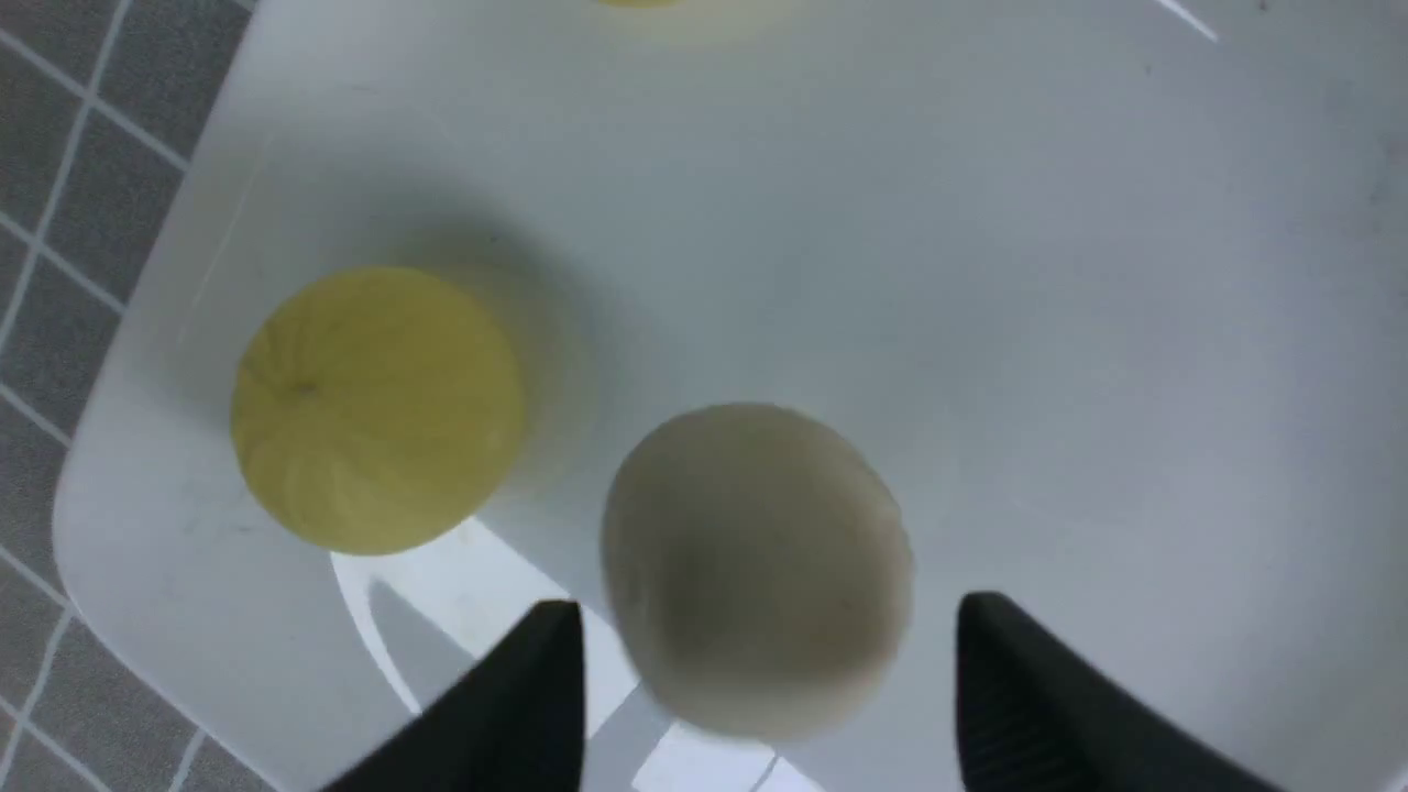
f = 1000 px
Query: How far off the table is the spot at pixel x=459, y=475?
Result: 2.9 cm
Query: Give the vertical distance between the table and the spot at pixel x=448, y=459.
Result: 3.1 cm
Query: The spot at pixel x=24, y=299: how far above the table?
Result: 0.0 cm
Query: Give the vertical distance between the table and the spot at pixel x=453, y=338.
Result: 2.6 cm
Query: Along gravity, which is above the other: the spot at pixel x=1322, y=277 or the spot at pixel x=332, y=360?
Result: The spot at pixel x=332, y=360
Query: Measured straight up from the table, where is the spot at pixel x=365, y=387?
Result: 3.6 cm
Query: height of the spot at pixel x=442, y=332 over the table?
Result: 2.7 cm
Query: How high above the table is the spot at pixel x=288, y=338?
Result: 3.3 cm
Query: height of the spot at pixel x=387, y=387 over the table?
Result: 3.6 cm
